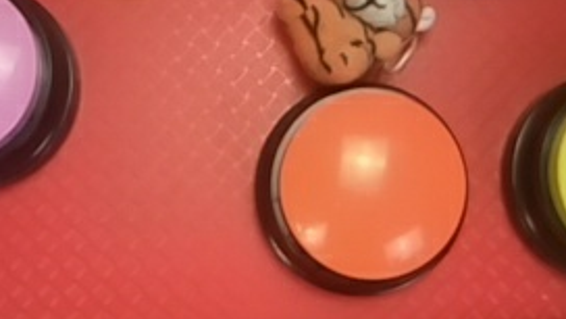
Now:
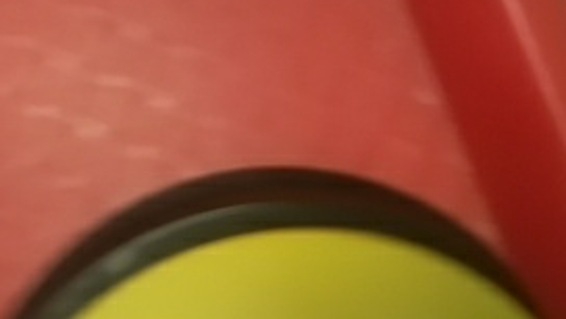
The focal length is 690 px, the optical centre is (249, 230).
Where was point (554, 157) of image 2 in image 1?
out of view
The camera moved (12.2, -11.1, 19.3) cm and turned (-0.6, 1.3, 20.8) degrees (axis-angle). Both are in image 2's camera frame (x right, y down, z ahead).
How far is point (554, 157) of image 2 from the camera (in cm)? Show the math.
Same point in image 1: out of view, so can't triangulate
Depth ≈ 9.5 cm
